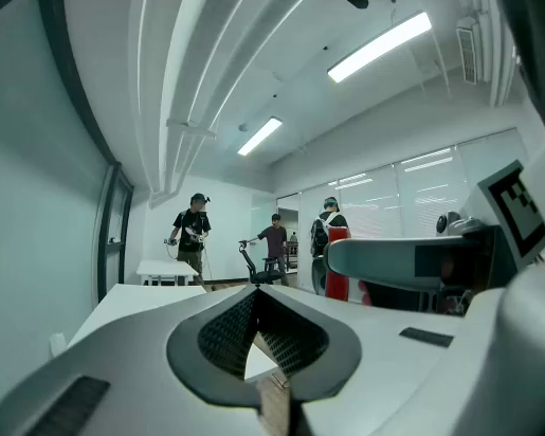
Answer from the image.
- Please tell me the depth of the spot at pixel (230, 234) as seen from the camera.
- Its depth is about 3.84m.
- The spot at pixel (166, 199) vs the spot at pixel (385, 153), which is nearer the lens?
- The spot at pixel (385, 153) is closer.
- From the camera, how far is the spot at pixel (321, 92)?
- 2.16m.
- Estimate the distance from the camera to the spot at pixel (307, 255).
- The spot at pixel (307, 255) sits about 3.65m away.
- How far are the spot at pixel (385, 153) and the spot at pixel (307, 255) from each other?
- Close to 2.62m.
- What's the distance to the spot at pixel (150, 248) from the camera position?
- I'd say 2.73m.
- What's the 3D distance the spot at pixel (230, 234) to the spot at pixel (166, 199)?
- Around 1.69m.
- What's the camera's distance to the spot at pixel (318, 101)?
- That's 2.35m.
